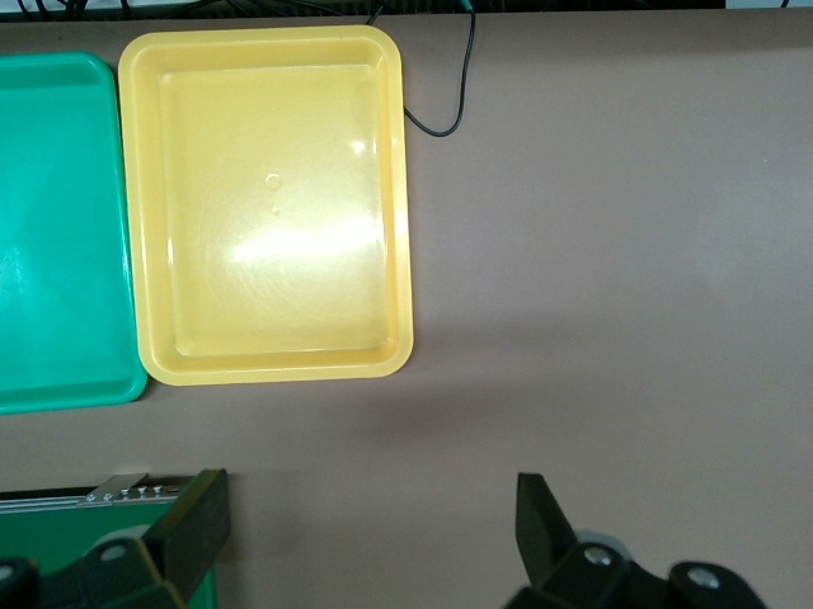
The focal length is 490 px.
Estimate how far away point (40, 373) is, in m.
0.493
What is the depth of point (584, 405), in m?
0.516
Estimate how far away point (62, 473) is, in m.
0.500
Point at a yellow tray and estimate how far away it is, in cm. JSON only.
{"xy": [263, 133], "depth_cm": 48.7}
